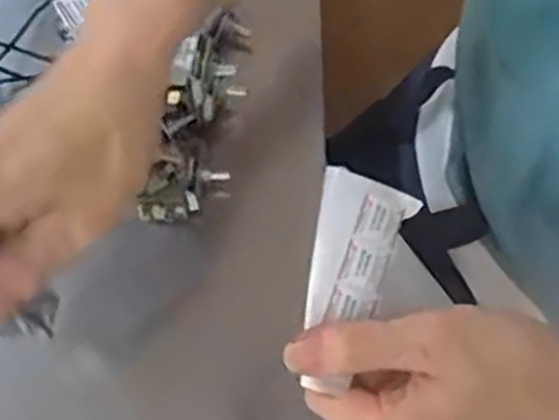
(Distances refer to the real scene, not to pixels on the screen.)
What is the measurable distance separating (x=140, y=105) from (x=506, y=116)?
7.89 inches

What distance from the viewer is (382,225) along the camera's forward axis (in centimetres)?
37.0

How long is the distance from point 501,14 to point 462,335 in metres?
0.171

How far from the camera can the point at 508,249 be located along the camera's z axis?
0.448 metres

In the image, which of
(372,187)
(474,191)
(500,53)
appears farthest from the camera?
(474,191)

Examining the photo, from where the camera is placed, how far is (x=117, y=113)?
0.334m

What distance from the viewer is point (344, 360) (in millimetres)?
345

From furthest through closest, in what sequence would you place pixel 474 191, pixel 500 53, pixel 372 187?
pixel 474 191
pixel 500 53
pixel 372 187

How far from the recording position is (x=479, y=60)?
0.439 meters

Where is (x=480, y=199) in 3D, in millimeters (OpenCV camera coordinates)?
(116, -6, 459)

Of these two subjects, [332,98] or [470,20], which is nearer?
[470,20]

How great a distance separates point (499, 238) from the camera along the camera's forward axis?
0.452 meters

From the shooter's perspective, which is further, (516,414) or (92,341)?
(92,341)

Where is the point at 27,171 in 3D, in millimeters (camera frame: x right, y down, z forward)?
(-106, -16, 330)

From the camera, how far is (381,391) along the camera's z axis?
1.171 feet

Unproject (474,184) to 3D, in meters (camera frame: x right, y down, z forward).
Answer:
(0.114, -0.015, 0.464)

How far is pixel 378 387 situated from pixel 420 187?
0.669 ft

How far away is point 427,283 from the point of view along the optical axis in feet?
1.220

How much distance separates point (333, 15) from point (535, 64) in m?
0.152

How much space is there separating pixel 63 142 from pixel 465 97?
0.240 meters

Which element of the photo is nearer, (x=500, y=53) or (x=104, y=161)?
(x=104, y=161)

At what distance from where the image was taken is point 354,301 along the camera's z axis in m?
0.367

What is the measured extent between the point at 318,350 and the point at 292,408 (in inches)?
8.34
